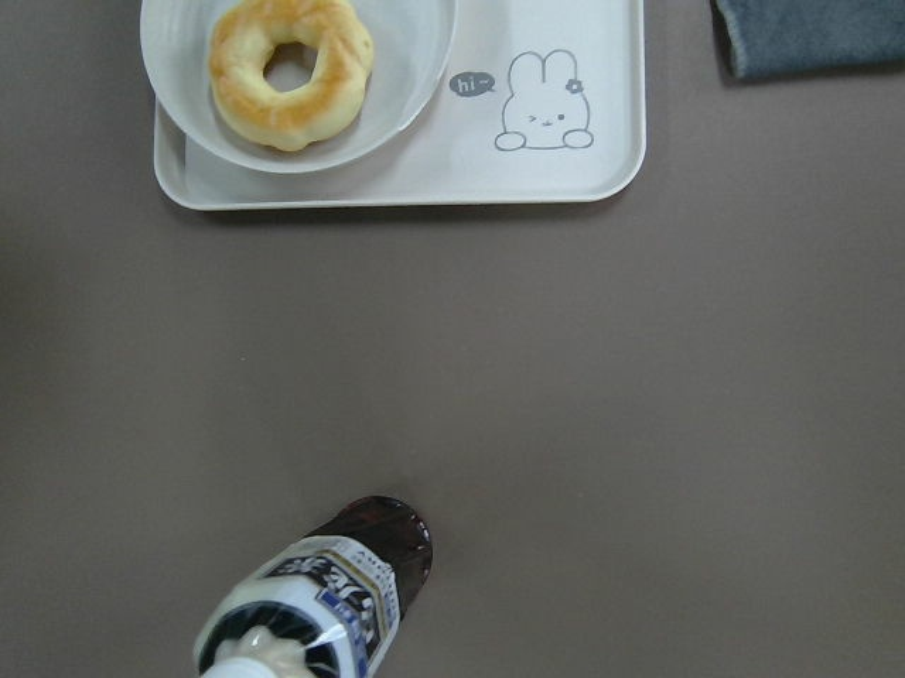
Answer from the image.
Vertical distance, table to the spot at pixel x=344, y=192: 0.00 meters
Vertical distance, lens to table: 0.40 meters
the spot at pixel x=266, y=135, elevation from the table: 0.03 meters
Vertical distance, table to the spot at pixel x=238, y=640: 0.18 meters
